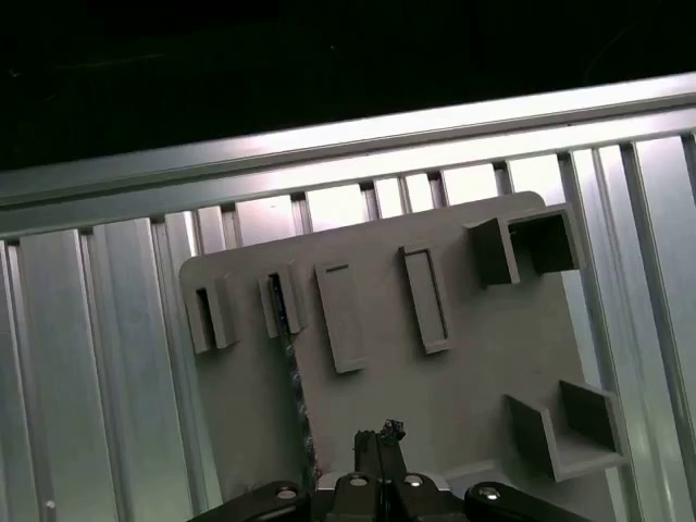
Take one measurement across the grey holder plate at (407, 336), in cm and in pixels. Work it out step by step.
Actual span ≈ 20.7 cm
Edges: (209, 426), (576, 354)
Apparent span = √((576 - 209)² + (426 - 354)²) = 374 px
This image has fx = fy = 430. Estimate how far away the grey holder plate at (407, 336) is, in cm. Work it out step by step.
Distance from the camera = focal length × actual span / apparent span = 430 × 20.7 / 374 = 23.8 cm
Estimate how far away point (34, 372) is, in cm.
23.1
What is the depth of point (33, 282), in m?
0.233
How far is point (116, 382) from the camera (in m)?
0.232
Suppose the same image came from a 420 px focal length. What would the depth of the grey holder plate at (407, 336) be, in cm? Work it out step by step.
Distance from the camera = focal length × actual span / apparent span = 420 × 20.7 / 374 = 23.2 cm
